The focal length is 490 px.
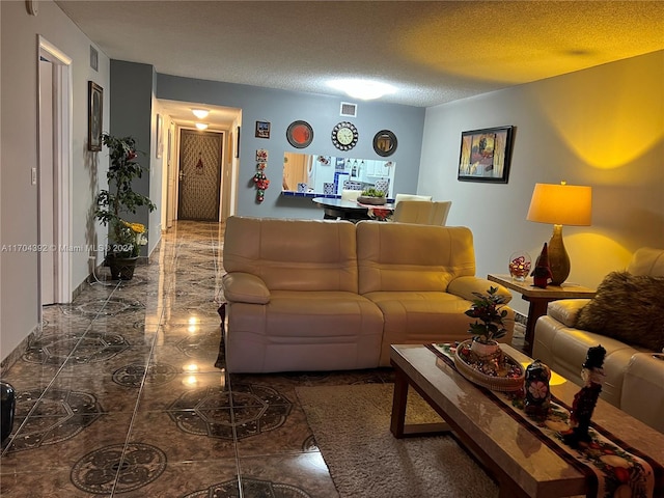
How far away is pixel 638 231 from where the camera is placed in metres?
3.64

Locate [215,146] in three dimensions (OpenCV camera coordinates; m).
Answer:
(-2.64, -2.31, 11.11)

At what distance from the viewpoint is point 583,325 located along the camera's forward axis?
9.81 feet

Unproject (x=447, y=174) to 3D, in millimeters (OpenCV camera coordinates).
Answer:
(1572, -1008, 6672)

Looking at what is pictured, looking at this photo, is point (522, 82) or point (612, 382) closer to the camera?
point (612, 382)

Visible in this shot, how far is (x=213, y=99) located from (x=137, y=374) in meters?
4.57

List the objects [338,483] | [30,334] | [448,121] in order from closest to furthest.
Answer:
[338,483] < [30,334] < [448,121]

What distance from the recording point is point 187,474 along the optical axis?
2029mm

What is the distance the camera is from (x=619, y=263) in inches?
150

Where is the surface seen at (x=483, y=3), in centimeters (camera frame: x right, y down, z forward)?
(91, -146, 293)

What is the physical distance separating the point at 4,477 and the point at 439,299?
260 centimetres

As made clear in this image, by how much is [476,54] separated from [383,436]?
3.18m

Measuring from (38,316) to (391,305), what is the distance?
2427mm

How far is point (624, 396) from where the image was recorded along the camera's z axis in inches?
97.0

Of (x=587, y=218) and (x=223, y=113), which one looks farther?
(x=223, y=113)

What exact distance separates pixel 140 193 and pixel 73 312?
2364 millimetres

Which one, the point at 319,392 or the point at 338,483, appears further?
the point at 319,392

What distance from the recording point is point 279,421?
8.21ft

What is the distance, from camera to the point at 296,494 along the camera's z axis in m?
1.95

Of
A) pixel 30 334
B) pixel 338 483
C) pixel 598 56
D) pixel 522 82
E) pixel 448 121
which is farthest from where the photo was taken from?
pixel 448 121

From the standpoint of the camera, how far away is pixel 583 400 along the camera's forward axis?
1.64 m

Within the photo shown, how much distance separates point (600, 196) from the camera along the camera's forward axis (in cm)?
401

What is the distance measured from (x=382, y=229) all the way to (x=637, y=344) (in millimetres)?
1789
